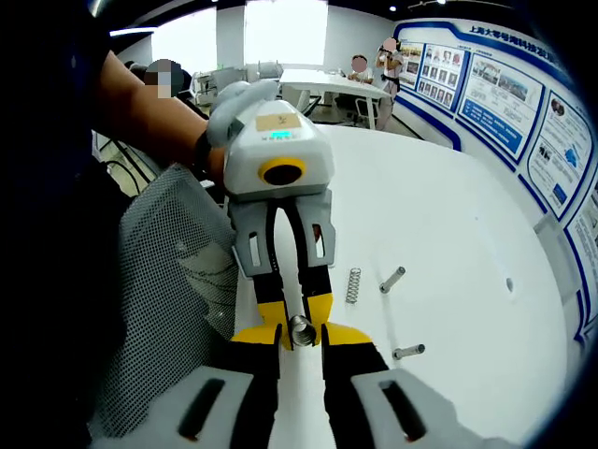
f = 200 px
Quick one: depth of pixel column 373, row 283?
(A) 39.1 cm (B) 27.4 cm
(B)
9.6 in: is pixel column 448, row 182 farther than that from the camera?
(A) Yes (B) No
(A)
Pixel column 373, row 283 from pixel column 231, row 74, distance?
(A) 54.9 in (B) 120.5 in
(B)
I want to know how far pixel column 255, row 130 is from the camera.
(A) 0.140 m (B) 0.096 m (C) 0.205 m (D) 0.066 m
(B)
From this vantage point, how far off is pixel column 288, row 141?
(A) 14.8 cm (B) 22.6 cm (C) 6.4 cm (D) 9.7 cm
(D)
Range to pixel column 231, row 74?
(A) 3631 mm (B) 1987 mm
(B)
